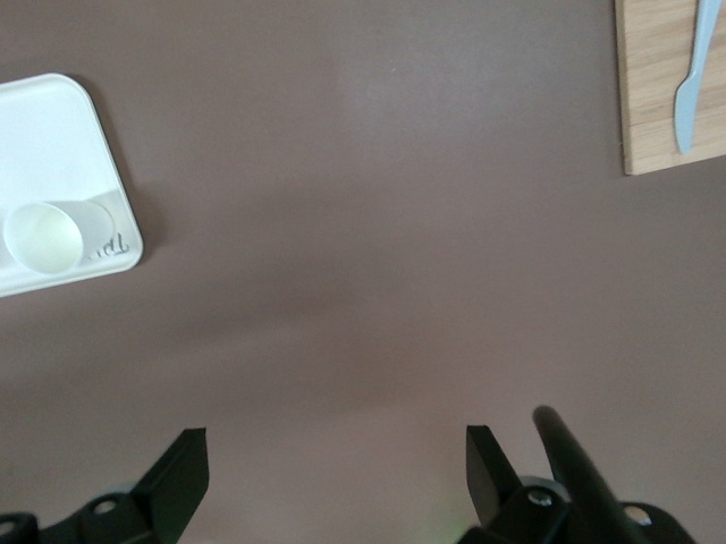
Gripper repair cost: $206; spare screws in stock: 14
> Tell me if the spot at pixel <176, 277> is beyond 30cm from the camera. Answer yes or no.
yes
> the tray seen at <57, 136> or the spot at pixel <543, 470> nearer to camera
the tray seen at <57, 136>
> Estimate how far from the lens the spot at pixel <204, 285> is. Give it in cm.
~53.9cm
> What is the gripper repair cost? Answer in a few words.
$206
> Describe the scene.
A white tray holding a white cup sits at the left on a plain brownish-grey surface. At the top right, a light blue knife lies on a wooden board. Black gripper parts show along the bottom edge.
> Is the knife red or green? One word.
Blue
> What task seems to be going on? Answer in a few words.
Possibly handling tableware with a gripper
